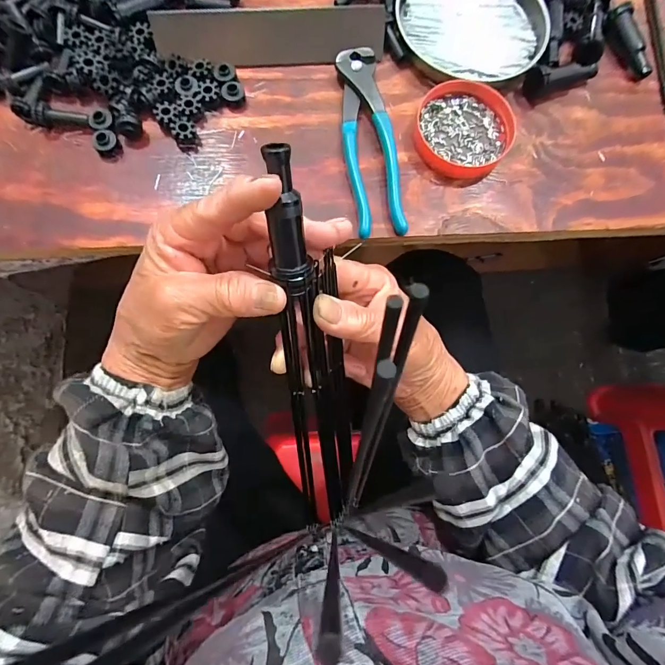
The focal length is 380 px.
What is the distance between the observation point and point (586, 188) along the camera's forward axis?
32.6 cm

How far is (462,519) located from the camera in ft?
0.863

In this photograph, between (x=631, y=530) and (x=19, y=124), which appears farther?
(x=19, y=124)

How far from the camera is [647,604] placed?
0.751 feet

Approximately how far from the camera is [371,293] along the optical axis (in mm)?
256

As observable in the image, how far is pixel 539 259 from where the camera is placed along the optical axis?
1.163 metres

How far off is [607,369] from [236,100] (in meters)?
1.294

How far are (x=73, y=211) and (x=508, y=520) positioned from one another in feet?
1.274

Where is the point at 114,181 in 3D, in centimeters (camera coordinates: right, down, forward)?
(-17.1, -11.8, 30.1)

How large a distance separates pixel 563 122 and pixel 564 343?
3.162ft

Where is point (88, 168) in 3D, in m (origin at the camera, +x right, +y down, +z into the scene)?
(-0.192, -0.129, 0.302)

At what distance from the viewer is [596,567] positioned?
23.7cm

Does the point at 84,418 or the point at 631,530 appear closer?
the point at 84,418

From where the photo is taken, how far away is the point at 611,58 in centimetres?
35.8

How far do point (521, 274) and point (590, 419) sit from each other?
0.458 meters

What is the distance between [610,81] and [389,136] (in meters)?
0.229

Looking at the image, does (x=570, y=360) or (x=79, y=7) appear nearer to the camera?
(x=79, y=7)

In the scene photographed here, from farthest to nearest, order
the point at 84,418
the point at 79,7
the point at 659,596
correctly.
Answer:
1. the point at 79,7
2. the point at 659,596
3. the point at 84,418

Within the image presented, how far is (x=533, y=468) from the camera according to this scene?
260mm

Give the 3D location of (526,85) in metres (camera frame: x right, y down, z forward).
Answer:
(0.173, -0.220, 0.341)

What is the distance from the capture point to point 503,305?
47.58 inches

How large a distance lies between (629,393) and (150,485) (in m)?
1.189

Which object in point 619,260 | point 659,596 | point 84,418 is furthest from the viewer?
point 619,260
